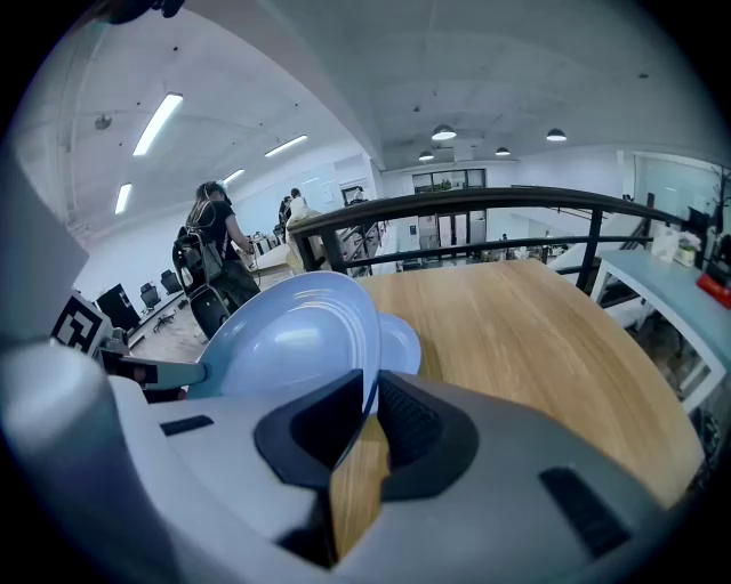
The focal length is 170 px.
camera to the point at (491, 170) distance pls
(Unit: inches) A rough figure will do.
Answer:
180in.
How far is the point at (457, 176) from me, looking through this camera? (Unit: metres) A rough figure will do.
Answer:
5.03m.
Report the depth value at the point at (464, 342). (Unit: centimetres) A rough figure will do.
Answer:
31cm.
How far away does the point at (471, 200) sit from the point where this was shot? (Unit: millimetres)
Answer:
544mm.
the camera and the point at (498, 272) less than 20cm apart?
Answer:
No.
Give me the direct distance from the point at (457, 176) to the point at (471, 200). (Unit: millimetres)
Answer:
6326mm.
